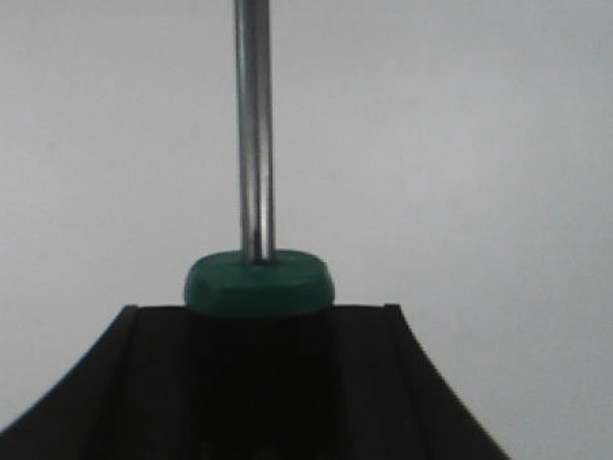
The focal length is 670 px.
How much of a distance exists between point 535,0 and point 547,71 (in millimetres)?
60

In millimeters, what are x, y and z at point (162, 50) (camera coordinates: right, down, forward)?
(-91, -113, 410)

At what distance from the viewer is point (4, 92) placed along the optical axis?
0.38 metres

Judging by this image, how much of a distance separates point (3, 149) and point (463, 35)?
0.31m

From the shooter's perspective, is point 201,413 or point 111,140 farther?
point 111,140

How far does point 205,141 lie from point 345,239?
0.10 meters

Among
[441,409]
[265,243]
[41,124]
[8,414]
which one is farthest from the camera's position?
[41,124]

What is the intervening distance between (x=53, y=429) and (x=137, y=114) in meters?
0.34

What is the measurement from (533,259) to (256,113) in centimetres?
32.5

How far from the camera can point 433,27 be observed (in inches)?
18.04

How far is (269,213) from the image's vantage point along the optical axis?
0.11 metres

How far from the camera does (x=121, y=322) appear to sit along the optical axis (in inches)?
3.85

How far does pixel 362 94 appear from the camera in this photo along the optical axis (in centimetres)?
42.8

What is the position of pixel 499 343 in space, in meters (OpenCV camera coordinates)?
(0.107, 0.062, 0.386)

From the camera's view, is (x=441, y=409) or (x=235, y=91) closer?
(x=441, y=409)

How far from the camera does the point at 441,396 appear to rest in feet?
0.28

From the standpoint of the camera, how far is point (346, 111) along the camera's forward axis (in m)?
0.42

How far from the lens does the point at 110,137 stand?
0.38 meters

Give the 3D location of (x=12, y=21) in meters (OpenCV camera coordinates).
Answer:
(-0.181, -0.129, 0.396)

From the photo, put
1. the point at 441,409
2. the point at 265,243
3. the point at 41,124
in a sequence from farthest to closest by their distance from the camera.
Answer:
1. the point at 41,124
2. the point at 265,243
3. the point at 441,409

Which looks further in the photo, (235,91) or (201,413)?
(235,91)

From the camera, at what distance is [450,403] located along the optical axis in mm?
83
